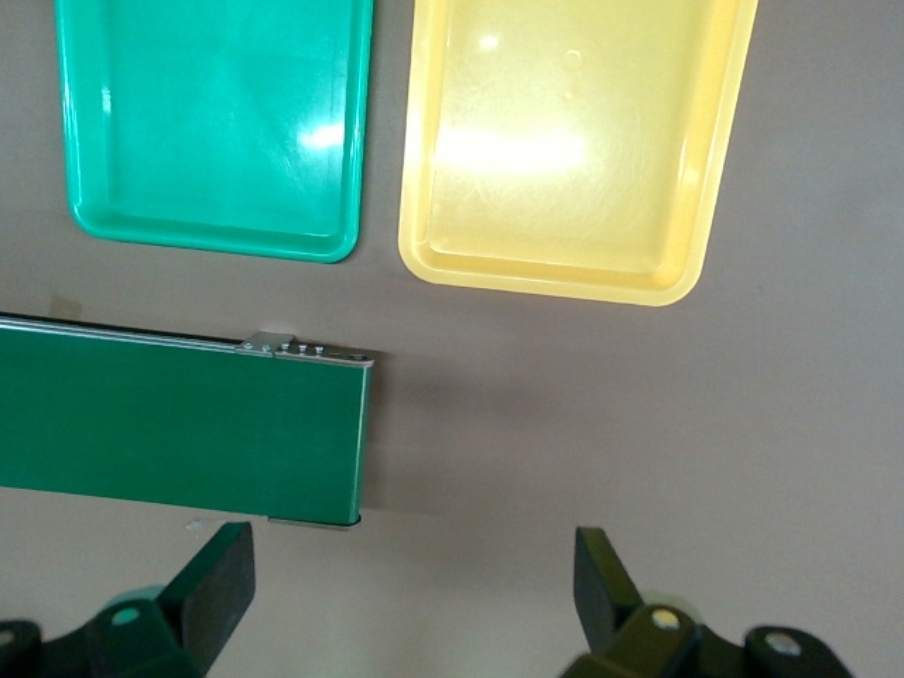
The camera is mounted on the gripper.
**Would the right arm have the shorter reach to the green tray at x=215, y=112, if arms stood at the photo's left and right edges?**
no

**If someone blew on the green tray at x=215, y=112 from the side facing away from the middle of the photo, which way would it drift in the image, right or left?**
right

